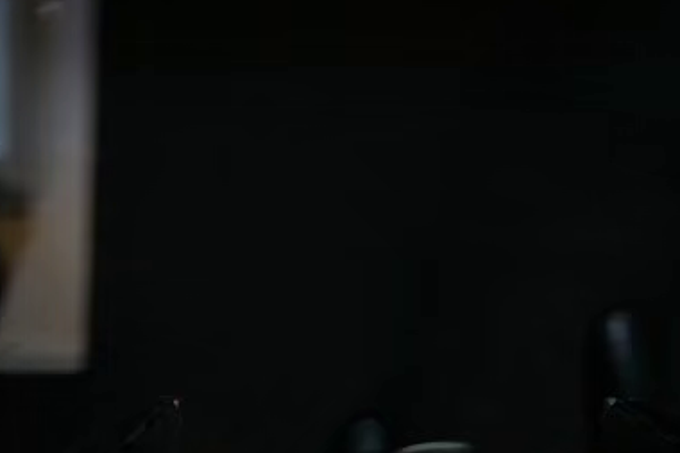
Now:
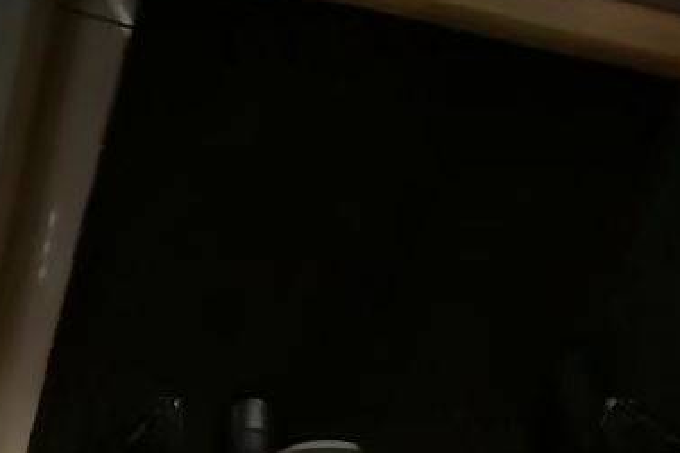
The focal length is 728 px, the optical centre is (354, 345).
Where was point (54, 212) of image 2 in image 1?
out of view
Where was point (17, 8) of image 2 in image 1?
out of view
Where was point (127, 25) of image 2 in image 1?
out of view
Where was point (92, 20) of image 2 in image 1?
out of view
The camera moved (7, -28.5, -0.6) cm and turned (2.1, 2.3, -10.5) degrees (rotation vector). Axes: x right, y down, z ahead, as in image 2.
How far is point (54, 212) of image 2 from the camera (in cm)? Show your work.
Match in image 1: out of view, so can't triangulate
Depth ≈ 57.6 cm
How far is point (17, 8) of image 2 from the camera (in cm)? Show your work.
Match in image 1: out of view, so can't triangulate
Depth ≈ 48.7 cm
